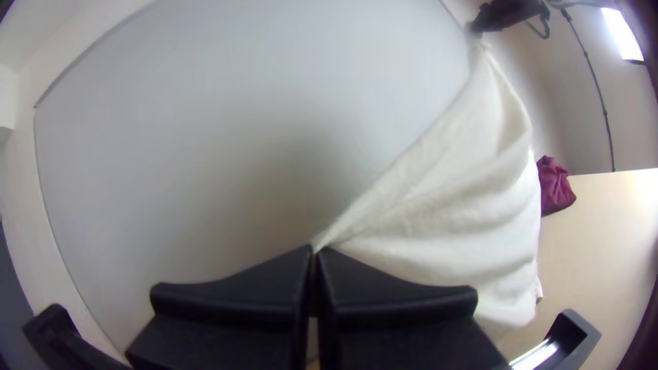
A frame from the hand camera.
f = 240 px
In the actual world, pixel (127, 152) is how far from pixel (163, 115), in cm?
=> 14.5cm.
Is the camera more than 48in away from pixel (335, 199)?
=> No.
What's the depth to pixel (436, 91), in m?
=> 0.700m.
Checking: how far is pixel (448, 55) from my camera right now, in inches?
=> 28.8in.
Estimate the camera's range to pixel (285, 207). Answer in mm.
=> 577mm.
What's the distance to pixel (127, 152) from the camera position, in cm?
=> 48.6cm.
